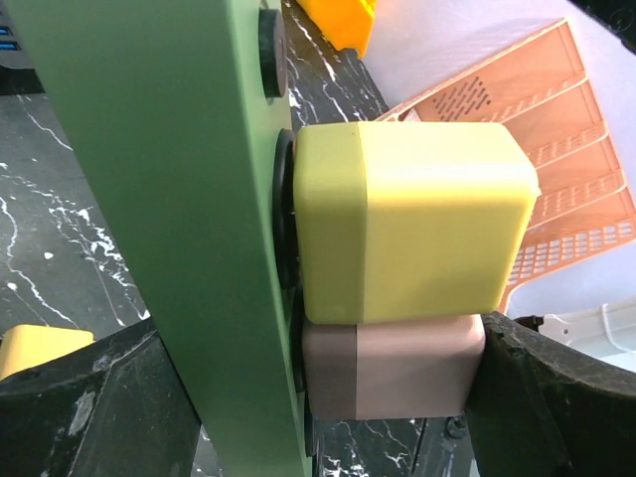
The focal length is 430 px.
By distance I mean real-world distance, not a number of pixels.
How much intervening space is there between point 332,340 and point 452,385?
3.4 centimetres

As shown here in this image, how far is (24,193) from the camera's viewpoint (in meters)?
0.27

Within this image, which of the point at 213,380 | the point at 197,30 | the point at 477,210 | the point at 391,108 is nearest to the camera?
the point at 197,30

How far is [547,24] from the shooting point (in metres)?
0.60

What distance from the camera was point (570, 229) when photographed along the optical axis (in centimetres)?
68.3

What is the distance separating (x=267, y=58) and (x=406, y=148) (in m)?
0.03

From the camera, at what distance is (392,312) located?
0.09 m

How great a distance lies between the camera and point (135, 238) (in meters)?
0.07

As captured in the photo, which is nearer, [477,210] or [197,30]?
[197,30]

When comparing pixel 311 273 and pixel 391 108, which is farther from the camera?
pixel 391 108

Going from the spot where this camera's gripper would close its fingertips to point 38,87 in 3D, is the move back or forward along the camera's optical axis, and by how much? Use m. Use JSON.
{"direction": "forward", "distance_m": 0.141}

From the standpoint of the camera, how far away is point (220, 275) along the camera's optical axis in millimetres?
78

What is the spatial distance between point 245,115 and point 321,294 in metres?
0.04

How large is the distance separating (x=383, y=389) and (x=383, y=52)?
70.3 centimetres

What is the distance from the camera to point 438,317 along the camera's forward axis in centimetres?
9.9

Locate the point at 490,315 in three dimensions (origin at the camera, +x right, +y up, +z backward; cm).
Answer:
(4.5, -2.0, -11.0)

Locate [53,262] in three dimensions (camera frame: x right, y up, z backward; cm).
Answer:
(-16.5, -1.5, -27.5)

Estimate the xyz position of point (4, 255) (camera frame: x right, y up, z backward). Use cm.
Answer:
(-18.2, -1.0, -25.6)

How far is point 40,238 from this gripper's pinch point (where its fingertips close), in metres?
0.22

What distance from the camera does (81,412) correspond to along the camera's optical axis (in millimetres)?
68

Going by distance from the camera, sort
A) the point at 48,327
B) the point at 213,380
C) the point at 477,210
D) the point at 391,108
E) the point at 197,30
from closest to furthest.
1. the point at 197,30
2. the point at 477,210
3. the point at 213,380
4. the point at 48,327
5. the point at 391,108

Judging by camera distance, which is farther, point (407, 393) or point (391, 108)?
point (391, 108)

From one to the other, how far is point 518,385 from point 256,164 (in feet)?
0.22

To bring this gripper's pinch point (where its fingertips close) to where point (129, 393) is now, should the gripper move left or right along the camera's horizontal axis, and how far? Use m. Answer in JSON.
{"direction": "left", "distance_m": 0.041}

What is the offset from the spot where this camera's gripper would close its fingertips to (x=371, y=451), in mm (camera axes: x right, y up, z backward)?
(50, -203, -293)

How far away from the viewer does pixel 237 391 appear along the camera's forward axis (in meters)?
0.10
